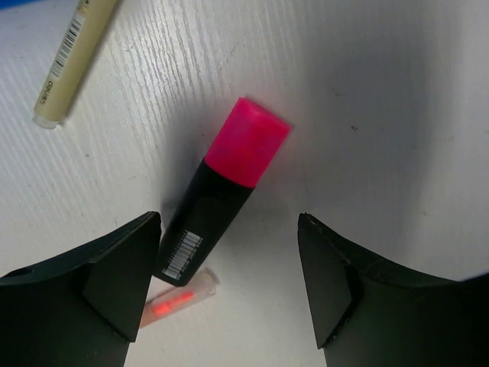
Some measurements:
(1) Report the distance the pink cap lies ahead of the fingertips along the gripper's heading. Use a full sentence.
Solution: Counting only the direction the gripper points, the pink cap is ahead of the jaw tips by 1.4 centimetres.
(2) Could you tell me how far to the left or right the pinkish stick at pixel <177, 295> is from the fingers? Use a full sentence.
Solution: I need to move sideways to line up with the pinkish stick at pixel <177, 295>, and the move is 3.0 centimetres left.
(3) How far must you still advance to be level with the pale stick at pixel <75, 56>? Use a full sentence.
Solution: The gripper's remaining advance to be level with the pale stick at pixel <75, 56> is 4.0 centimetres.
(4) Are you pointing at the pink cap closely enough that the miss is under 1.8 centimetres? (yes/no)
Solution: No.
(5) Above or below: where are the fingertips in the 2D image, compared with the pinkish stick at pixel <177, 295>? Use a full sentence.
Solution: In the 2D image, the fingertips are above the pinkish stick at pixel <177, 295>.
